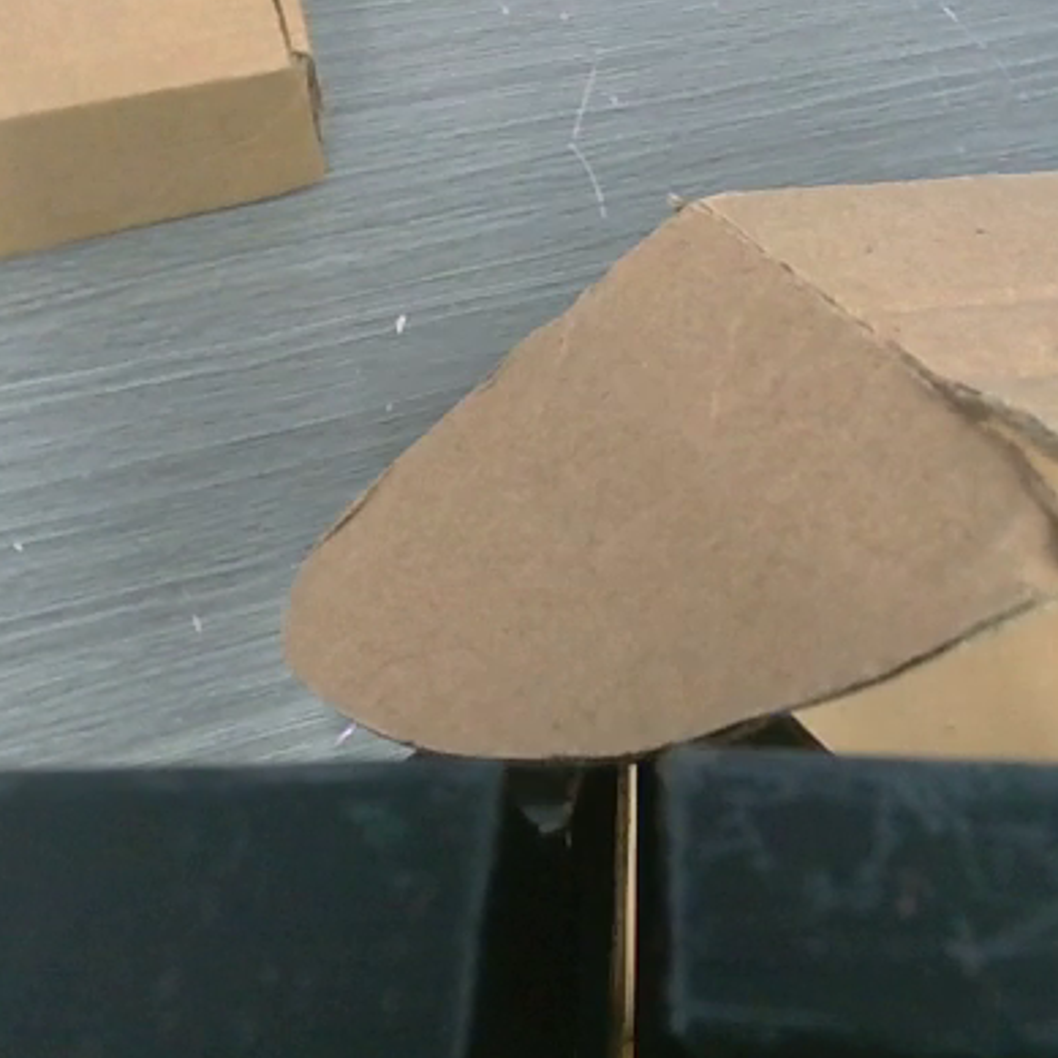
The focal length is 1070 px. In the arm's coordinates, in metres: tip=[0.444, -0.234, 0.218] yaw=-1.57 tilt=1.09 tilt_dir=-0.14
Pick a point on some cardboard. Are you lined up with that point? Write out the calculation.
Cardboard: pixel (36, 33)
Where the gripper would land if lowered straight down: (475, 626)
Offset right in the image ≈ -0.126 m
Offset up in the image ≈ 0.149 m
Image right, in the arm's axes = (cos(yaw), sin(yaw)) = (cos(-1.57), sin(-1.57)) = (0.001, -1.000)
Image up, in the arm's axes = (-sin(yaw), cos(yaw)) = (1.000, 0.001)
Move = offset right × image right + offset up × image up = -0.126 × (0.001, -1.000) + 0.149 × (1.000, 0.001) = (0.149, 0.126) m
New position = tip + move = (0.444, -0.234) + (0.149, 0.126) = (0.593, -0.108) m
Length of the move = √(0.149² + 0.126²) = 0.195 m
Lined up (within 0.02 m)? 0.195 ≥ 0.02, so no
